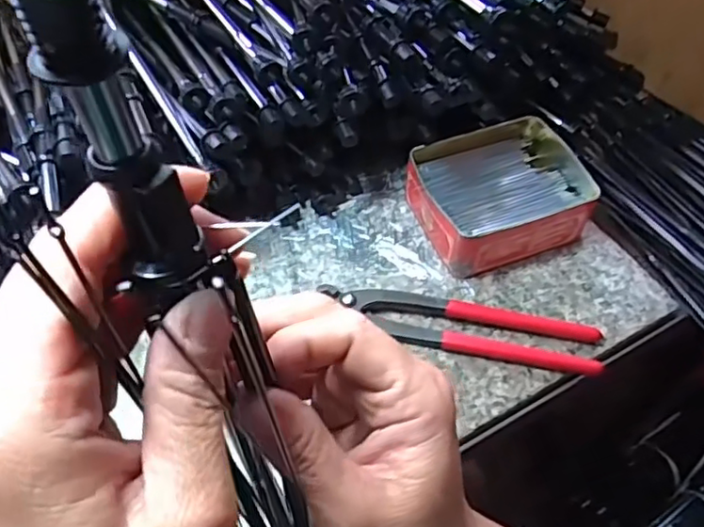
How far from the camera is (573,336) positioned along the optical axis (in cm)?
43.4

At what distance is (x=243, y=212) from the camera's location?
0.484 meters

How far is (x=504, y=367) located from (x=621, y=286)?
0.386ft

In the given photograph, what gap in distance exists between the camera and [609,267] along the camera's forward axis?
476 mm

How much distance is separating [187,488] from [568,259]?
0.399m

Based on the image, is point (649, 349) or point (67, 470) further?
point (649, 349)

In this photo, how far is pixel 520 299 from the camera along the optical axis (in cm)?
45.8

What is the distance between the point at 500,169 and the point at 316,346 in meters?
0.349

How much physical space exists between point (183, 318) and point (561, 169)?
1.367 ft

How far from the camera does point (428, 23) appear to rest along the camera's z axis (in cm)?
44.7

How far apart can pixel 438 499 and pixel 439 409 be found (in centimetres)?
2.9

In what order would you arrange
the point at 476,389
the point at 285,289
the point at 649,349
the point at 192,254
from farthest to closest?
the point at 649,349, the point at 285,289, the point at 476,389, the point at 192,254

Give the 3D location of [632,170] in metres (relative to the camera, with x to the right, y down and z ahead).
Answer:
(0.243, -0.080, 0.540)

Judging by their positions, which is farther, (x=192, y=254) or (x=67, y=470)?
(x=192, y=254)

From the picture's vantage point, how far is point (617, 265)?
477 millimetres

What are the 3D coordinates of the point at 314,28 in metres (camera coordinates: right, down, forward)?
(-0.025, -0.159, 0.423)

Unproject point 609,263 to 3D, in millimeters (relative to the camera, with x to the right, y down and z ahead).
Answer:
(197, 0, 478)

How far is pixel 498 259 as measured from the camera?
46.6 cm

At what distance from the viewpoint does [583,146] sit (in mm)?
566

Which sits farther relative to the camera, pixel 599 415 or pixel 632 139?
pixel 599 415

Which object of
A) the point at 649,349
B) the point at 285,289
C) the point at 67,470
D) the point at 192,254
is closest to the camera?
the point at 67,470

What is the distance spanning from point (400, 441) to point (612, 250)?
340mm

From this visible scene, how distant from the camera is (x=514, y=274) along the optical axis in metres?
0.472
